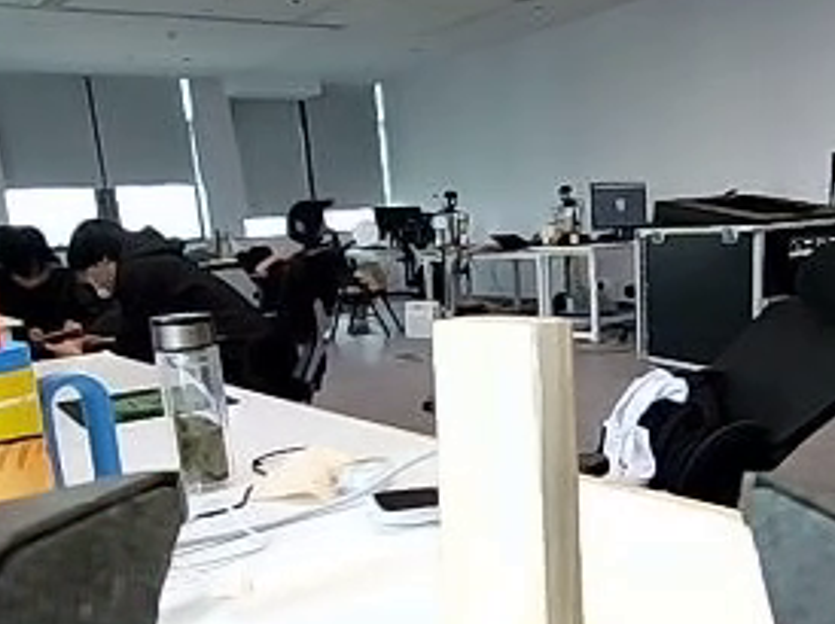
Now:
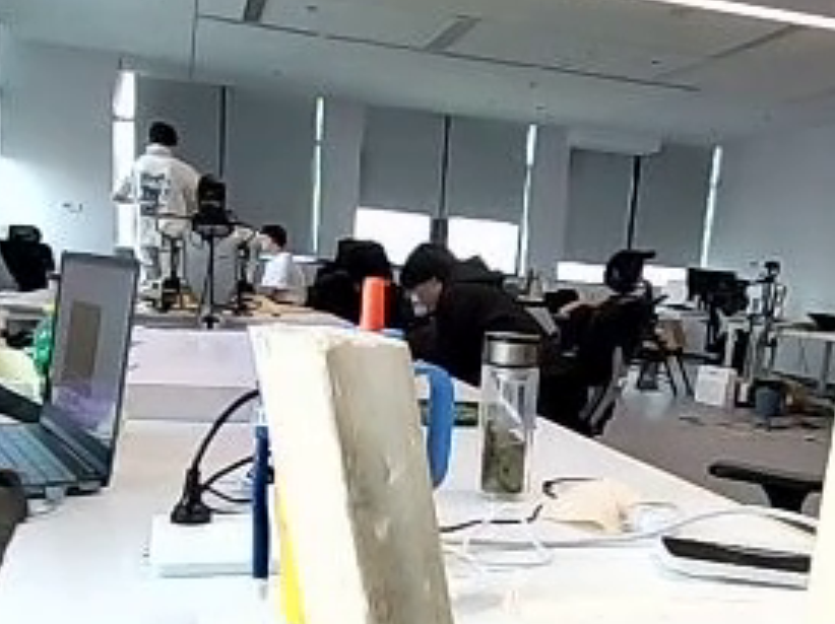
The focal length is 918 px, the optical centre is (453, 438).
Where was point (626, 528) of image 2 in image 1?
[339, 491]
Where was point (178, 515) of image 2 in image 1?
out of view
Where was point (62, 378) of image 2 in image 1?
out of view
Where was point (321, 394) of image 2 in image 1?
out of view
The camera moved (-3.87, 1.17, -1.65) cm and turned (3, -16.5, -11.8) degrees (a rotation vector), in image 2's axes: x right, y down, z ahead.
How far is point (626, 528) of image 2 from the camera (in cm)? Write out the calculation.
Same point in image 1: (339, 491)
Lens distortion: small
With the camera's turn undone = (339, 491) rotated by (-3, 16.5, 11.8) degrees = (590, 543)
Shift in x = 590 − 626 = -36 px
Pixels from centre = 590 − 453 = 137 px
Depth = (focal length × move right − pixels from centre × move ahead) / shift = (918 × (-3.87) − 137 × (-1.65)) / (-36) = (-3552.66 − (-226.05)) / (-36) = -3326.61 / (-36) = 92.4 cm
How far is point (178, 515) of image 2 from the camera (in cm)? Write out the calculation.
Same point in image 1: out of view, so can't triangulate
Depth ≈ 77.2 cm
